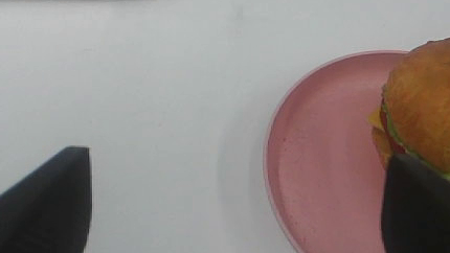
If the hand keeps moving straight where it points, how far until the fingertips are level with the pink plate at (327, 174)?
A. 0.23 m B. 0.14 m
A.
Is the pink plate at (327, 174) on the left or right of the gripper as seen in the photo?
A. right B. left
A.
